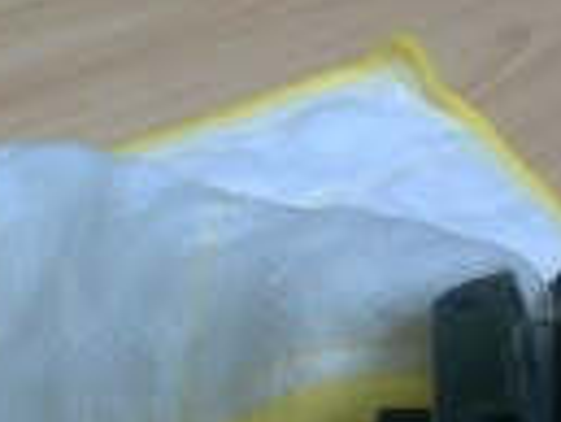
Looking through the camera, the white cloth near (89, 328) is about 15.6 centimeters away.
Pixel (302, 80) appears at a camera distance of 28.9 centimeters.
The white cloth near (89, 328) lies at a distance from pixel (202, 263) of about 2.4 centimeters.
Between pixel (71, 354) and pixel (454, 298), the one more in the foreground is pixel (454, 298).
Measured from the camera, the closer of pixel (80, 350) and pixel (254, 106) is pixel (80, 350).
